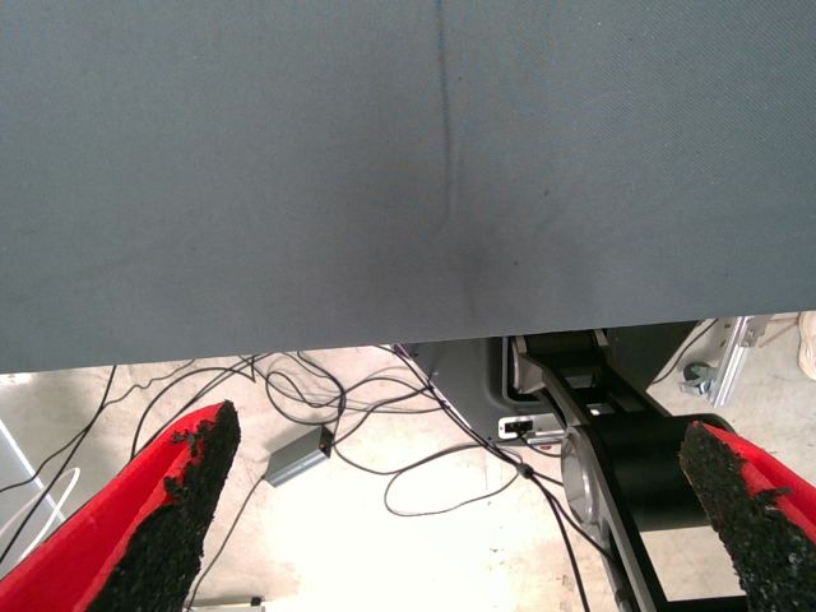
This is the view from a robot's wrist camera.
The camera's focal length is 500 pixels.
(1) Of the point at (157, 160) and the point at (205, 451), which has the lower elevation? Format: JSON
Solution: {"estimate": "point at (157, 160)"}
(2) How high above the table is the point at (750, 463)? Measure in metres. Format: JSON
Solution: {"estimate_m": 0.170}
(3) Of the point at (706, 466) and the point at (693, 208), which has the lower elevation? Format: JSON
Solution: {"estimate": "point at (693, 208)"}
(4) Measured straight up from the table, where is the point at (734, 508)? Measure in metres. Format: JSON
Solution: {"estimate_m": 0.173}
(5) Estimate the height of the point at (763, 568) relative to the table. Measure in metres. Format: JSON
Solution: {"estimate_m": 0.183}
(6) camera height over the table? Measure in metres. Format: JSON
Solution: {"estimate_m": 0.226}
